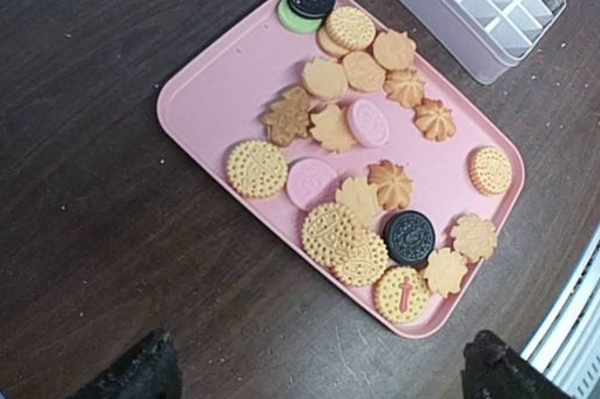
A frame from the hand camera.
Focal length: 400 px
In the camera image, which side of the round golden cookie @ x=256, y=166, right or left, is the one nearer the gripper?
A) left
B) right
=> B
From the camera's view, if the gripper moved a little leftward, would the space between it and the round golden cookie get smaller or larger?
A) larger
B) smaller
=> B
